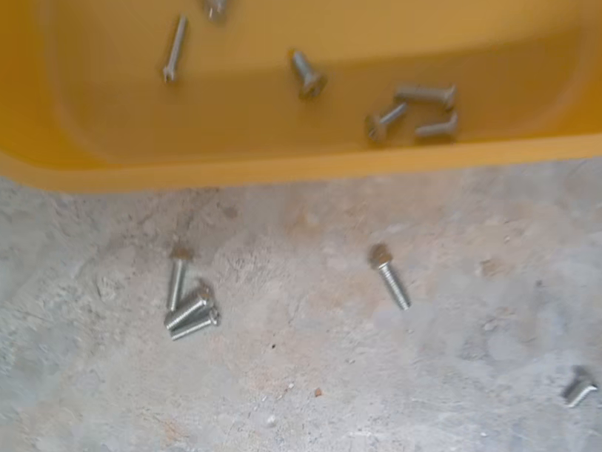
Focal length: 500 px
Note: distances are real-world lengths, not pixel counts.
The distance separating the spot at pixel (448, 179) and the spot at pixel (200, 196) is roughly 10.0cm.
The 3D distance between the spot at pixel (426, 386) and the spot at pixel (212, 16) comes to 16.3cm.
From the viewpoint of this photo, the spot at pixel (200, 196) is 20.7cm away.
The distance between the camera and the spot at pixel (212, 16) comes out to 20.3cm.
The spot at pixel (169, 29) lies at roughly 20.3cm from the camera.
